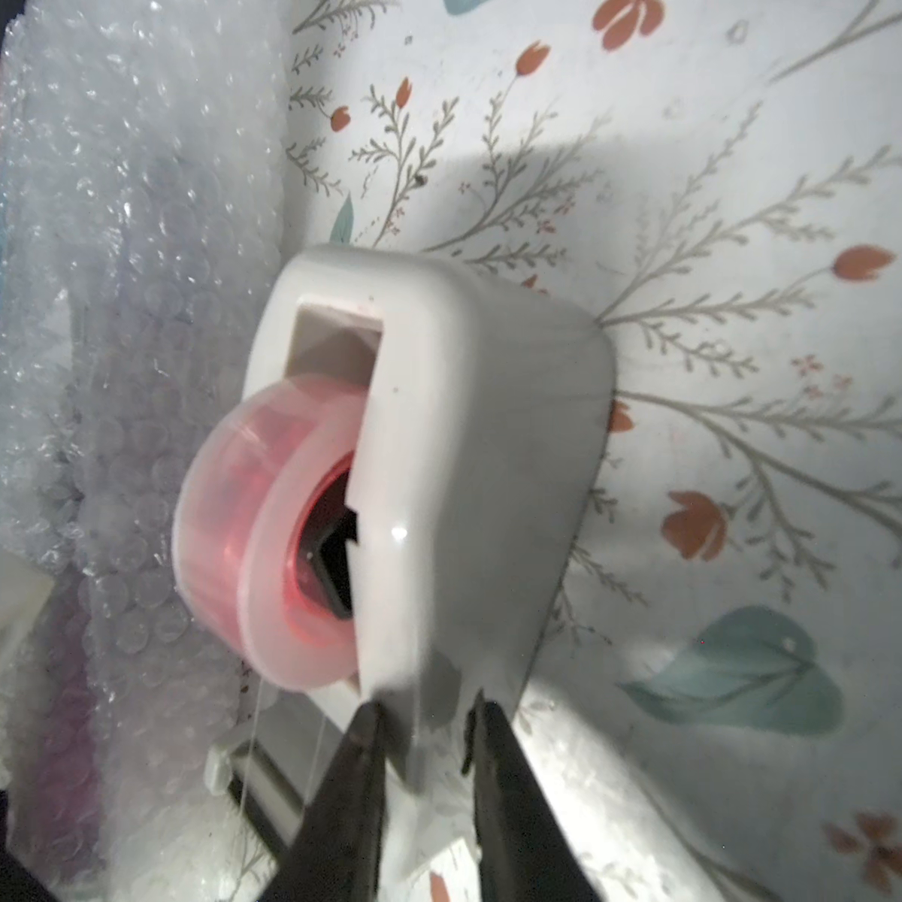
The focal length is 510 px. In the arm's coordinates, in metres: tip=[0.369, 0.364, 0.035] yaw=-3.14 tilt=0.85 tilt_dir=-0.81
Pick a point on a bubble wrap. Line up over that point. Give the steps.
Bubble wrap: pixel (135, 192)
Spot straight below the gripper: (441, 732)
Offset right in the image ≈ -0.083 m
Offset up in the image ≈ 0.117 m
Image right, in the arm's axes = (cos(yaw), sin(yaw)) = (cos(-3.14), sin(-3.14)) = (-1.000, -0.002)
Image up, in the arm's axes = (-sin(yaw), cos(yaw)) = (0.002, -1.000)
Move = offset right · image right + offset up · image up = -0.083 · (-1.000, -0.002) + 0.117 · (0.002, -1.000) = (0.083, -0.117) m
Target = tip + move = (0.369, 0.364) + (0.083, -0.117) = (0.452, 0.247) m
Length of the move = √(0.083² + (-0.117)²) = 0.143 m
Lined up to begin with (within 0.02 m)? 0.143 ≥ 0.02, so no
